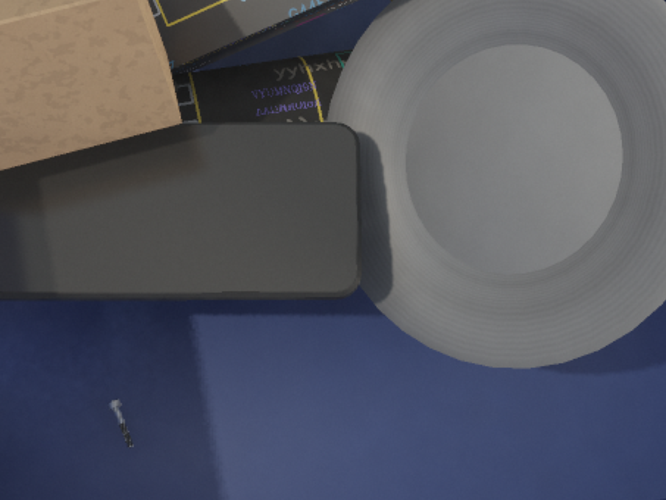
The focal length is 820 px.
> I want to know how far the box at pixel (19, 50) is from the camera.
25.9 cm.
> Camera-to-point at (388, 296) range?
33.8 cm.
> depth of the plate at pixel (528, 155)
31.2 cm.
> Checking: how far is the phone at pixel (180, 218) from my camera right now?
31.6 cm.
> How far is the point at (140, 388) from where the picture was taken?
38.0 cm.
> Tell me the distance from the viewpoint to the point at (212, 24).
31.7 cm.
